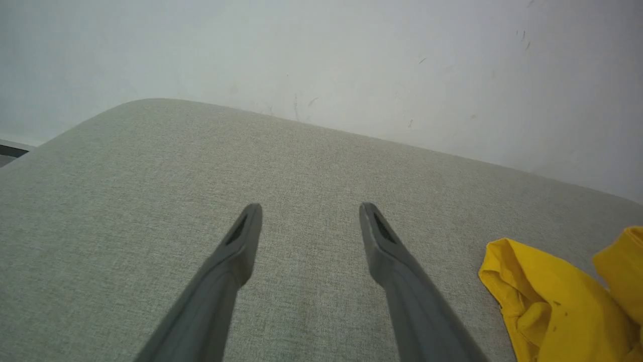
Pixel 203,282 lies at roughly 0.067 meters from the camera.
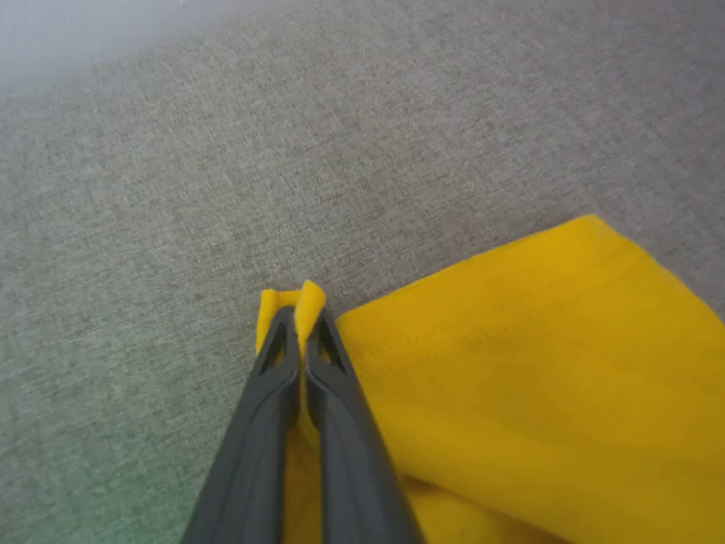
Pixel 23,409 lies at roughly 0.090 meters from the camera.
